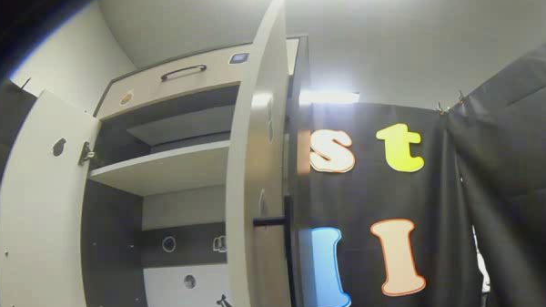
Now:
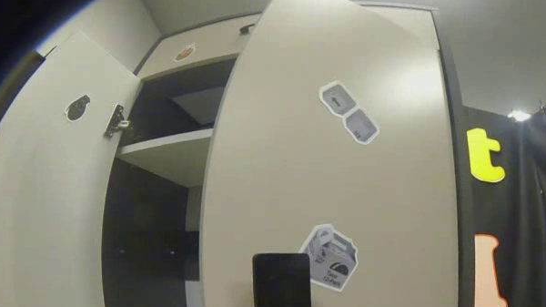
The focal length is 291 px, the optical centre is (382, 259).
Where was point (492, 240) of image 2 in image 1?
[407, 224]
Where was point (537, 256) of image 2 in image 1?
[457, 236]
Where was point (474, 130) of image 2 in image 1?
[394, 126]
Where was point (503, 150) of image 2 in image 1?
[424, 142]
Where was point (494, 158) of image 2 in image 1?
[414, 149]
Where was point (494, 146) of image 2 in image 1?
[415, 138]
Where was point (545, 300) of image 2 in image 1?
[466, 276]
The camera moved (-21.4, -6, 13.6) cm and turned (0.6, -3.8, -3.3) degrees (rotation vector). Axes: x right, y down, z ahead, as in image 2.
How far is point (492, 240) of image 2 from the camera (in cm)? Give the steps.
Same point in image 1: (407, 224)
Lens distortion: too large to triangulate
Estimated depth ≈ 99.3 cm
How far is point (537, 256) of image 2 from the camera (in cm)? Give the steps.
Same point in image 1: (457, 236)
Lens distortion: too large to triangulate
Estimated depth ≈ 101.2 cm
